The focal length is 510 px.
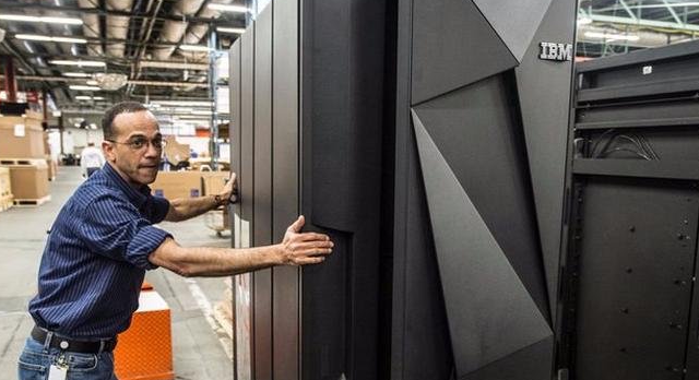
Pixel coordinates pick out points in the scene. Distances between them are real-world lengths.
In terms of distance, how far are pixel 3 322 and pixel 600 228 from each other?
5797 millimetres

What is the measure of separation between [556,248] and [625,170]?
1.59m

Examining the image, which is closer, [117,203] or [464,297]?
[464,297]

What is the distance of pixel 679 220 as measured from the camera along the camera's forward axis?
2.52 metres

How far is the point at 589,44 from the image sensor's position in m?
13.4

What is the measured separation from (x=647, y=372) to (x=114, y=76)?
16.3 m

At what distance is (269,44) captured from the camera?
167cm

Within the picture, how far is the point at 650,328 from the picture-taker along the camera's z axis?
106 inches

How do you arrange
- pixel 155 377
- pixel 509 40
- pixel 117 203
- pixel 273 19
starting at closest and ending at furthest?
pixel 509 40
pixel 273 19
pixel 117 203
pixel 155 377

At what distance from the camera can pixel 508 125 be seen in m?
1.36

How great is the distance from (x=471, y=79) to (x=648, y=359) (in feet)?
7.40

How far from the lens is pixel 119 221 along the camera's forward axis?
1863 mm

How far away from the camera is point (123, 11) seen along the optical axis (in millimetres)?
12655

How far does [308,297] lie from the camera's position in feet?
4.59

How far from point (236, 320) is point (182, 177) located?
336 inches

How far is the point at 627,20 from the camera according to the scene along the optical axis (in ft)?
33.5

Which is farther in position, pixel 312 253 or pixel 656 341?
pixel 656 341

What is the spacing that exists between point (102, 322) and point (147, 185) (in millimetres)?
683

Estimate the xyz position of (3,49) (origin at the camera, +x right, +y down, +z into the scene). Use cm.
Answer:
(-1209, -490, 1817)

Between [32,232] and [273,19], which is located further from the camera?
[32,232]

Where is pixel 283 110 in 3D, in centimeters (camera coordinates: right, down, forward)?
(-19, -23, 151)

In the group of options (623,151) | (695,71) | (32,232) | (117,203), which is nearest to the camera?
(117,203)

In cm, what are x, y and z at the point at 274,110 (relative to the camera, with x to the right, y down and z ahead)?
(-24, -25, 162)
